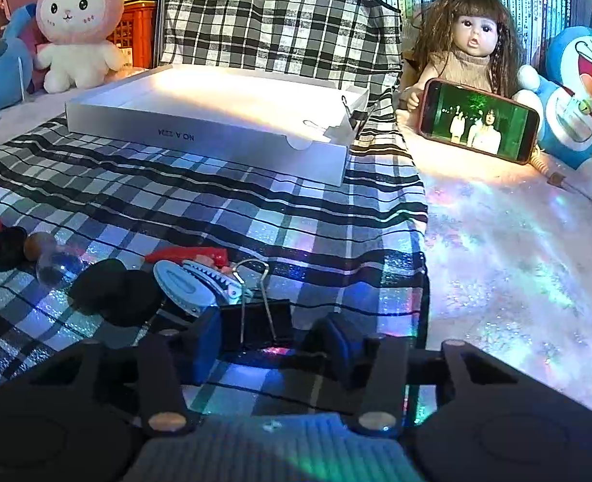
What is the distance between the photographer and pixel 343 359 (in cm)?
9.6

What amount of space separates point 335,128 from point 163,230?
0.246m

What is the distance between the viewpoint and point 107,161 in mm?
281

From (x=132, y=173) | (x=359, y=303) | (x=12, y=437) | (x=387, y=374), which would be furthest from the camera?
(x=132, y=173)

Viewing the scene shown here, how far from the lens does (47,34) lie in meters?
0.428

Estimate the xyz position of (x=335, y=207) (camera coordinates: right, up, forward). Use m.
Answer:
(0.029, 0.024, 0.261)

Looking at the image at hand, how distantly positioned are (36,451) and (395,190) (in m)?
0.291

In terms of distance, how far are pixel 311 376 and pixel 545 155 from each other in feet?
1.565

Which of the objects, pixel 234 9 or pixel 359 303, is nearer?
pixel 359 303

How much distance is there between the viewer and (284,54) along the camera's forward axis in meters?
0.501

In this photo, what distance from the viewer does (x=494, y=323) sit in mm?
185

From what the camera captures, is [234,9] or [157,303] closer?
[157,303]

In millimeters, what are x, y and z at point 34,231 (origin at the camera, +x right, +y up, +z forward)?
(-177, 6, 198)

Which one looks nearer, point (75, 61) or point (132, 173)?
point (132, 173)

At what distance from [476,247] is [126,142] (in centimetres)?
32.2

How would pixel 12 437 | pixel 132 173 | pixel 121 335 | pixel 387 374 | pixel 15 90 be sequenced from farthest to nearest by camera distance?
pixel 15 90
pixel 132 173
pixel 121 335
pixel 387 374
pixel 12 437

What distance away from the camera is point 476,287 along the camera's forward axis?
20.8 cm

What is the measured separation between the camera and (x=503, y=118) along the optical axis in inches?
15.32

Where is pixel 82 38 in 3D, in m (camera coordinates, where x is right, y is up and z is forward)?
(-0.351, 0.337, 0.454)

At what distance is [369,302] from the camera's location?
0.186 metres

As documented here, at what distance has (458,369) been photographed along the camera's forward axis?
0.074 meters

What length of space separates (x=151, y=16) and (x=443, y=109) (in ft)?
1.751

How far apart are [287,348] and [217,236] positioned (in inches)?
3.48
